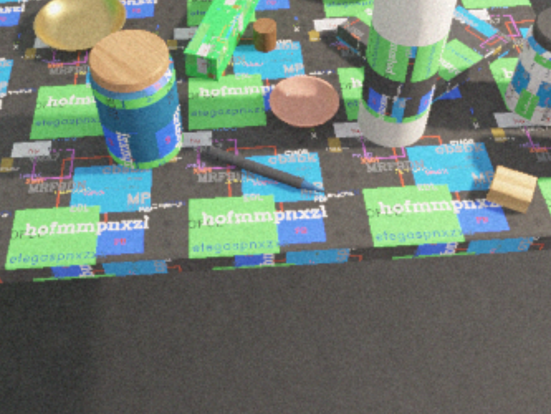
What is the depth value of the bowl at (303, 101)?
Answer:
82.5 cm.
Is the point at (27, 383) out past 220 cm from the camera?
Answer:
No.
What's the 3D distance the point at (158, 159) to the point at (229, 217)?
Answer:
10.3 cm.
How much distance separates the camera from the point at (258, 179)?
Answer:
76.3 cm.
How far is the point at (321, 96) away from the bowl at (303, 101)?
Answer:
2.2 cm.
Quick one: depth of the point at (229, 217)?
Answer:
73.5 cm.
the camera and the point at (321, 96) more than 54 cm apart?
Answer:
Yes.
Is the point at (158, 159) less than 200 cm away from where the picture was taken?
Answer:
Yes.
